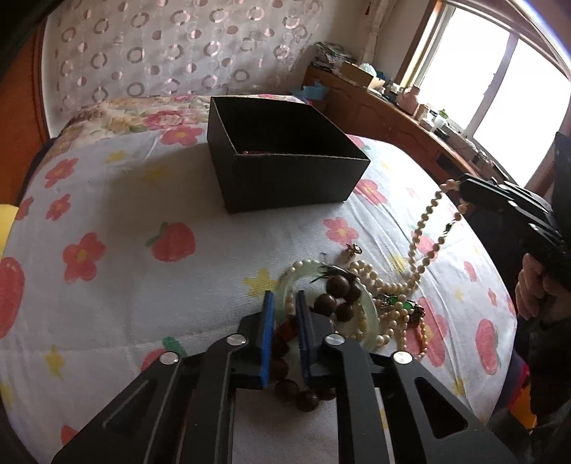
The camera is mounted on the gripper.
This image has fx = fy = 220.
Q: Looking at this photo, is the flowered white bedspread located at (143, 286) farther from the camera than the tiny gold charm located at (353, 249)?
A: no
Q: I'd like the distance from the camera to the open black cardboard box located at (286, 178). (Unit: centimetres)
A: 16.4 centimetres
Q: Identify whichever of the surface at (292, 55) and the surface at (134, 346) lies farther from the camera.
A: the surface at (292, 55)
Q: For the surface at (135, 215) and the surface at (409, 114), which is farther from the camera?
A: the surface at (409, 114)
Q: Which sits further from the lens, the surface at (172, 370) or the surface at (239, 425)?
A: the surface at (239, 425)
